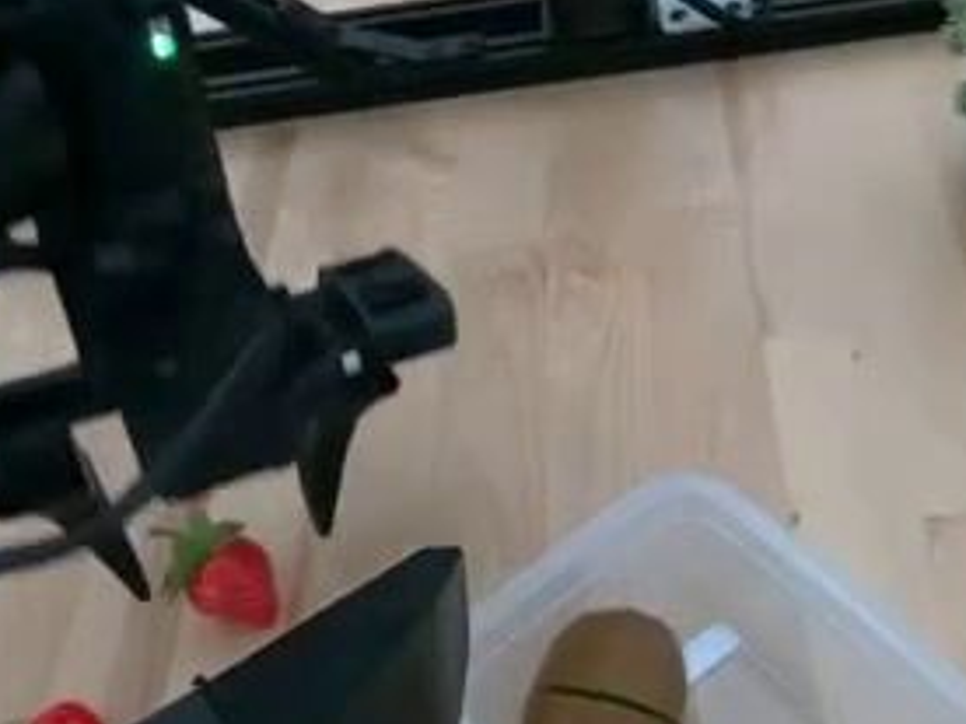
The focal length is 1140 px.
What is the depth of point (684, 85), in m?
0.610
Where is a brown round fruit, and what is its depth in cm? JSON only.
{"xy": [607, 701], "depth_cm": 33.8}
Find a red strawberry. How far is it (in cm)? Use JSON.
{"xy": [218, 568], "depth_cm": 41.1}
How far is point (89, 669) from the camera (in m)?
0.423
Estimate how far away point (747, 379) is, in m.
0.474
